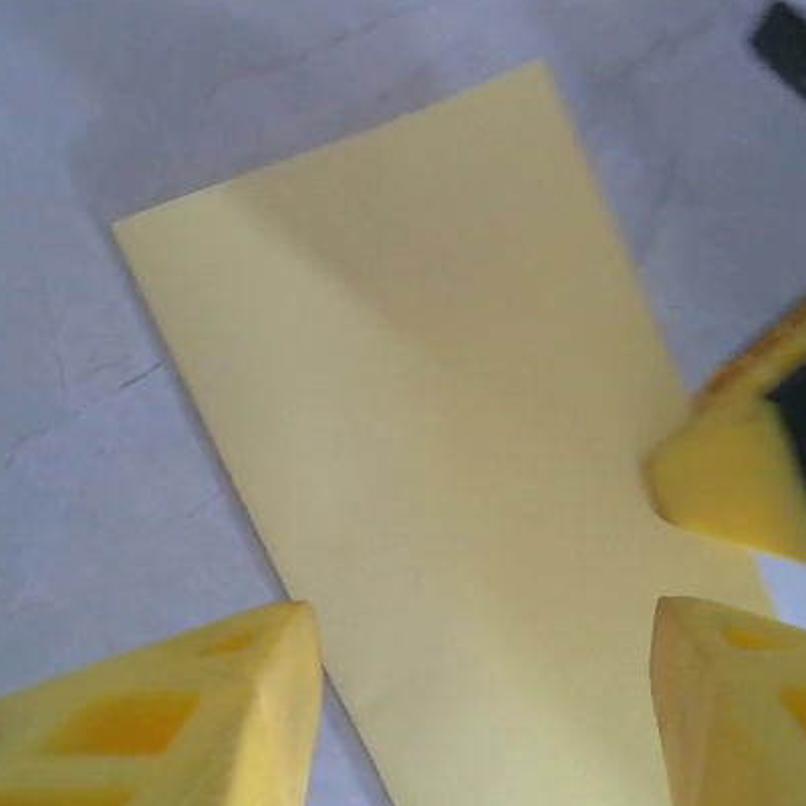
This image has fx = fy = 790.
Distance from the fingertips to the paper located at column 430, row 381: 3.6 in.
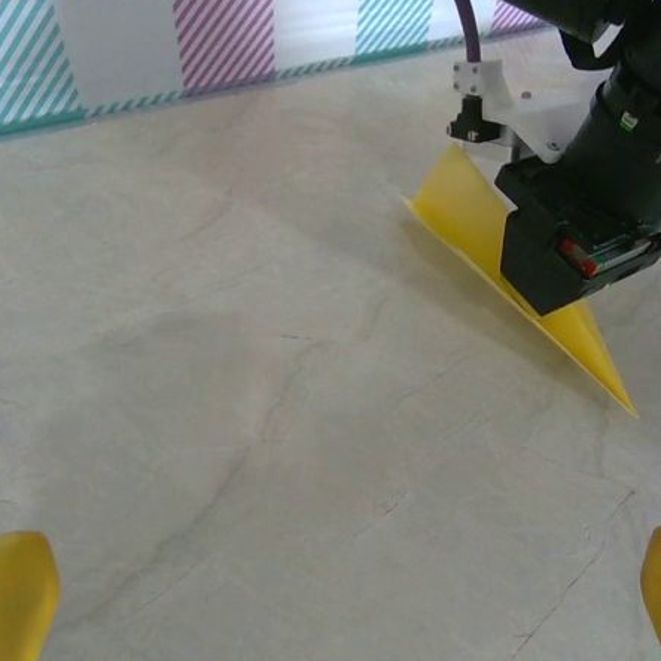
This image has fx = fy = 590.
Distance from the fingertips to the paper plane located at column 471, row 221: 12.4 in.
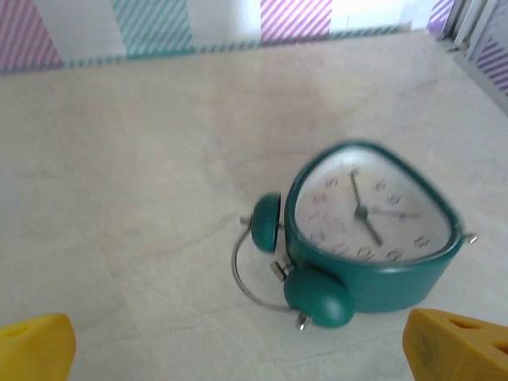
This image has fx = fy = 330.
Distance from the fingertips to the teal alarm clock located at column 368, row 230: 4.3 in.
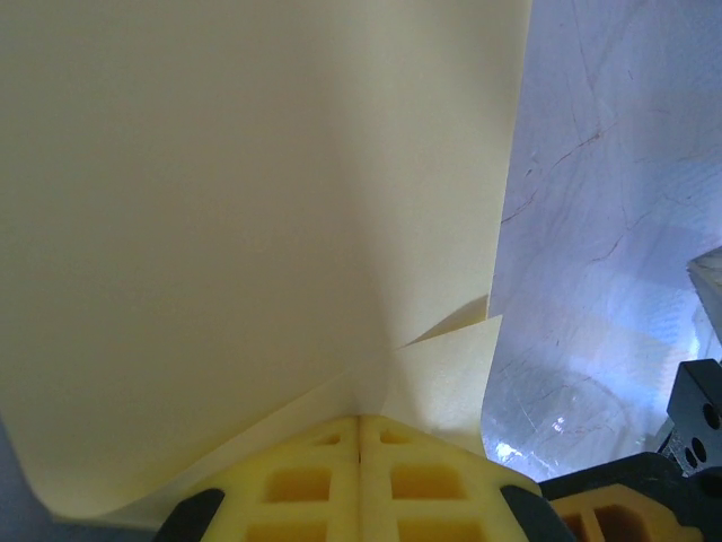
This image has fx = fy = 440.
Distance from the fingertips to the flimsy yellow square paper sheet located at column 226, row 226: 2.2 in.
